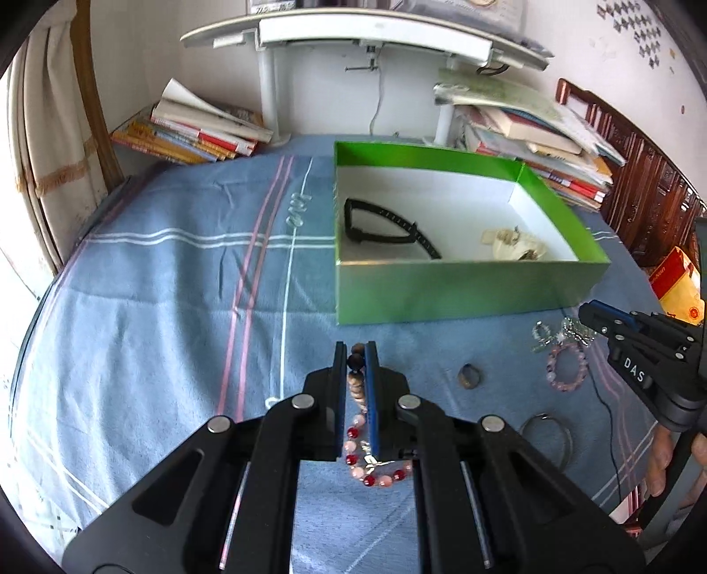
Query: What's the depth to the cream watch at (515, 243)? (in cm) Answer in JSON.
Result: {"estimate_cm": 24.6}
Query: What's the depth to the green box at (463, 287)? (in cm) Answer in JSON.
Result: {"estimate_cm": 18.9}
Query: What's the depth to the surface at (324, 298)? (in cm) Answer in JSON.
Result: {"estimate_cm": 23.8}
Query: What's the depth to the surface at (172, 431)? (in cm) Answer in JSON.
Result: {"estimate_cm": 14.8}
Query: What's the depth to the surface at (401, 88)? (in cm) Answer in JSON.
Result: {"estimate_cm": 46.3}
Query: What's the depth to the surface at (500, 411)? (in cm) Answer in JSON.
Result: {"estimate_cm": 17.3}
